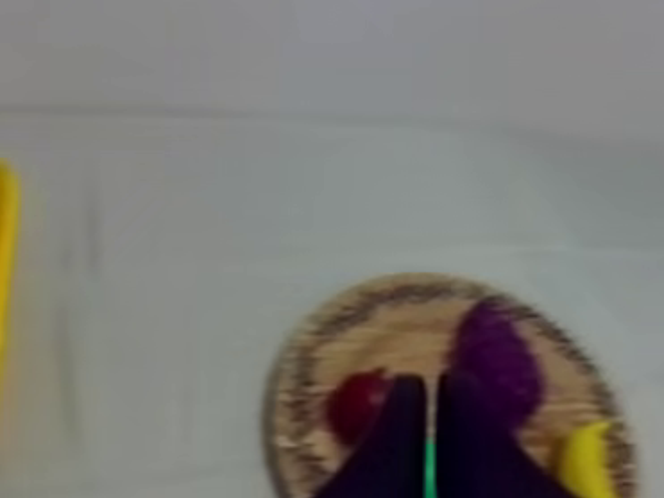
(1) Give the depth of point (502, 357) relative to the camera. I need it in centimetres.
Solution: 57.6
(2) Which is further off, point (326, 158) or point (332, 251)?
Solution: point (326, 158)
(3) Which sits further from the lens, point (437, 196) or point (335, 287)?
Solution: point (437, 196)
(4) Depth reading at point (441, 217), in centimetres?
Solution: 77.0
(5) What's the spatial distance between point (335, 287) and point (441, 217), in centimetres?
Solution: 18.0
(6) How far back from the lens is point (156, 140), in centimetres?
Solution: 73.8
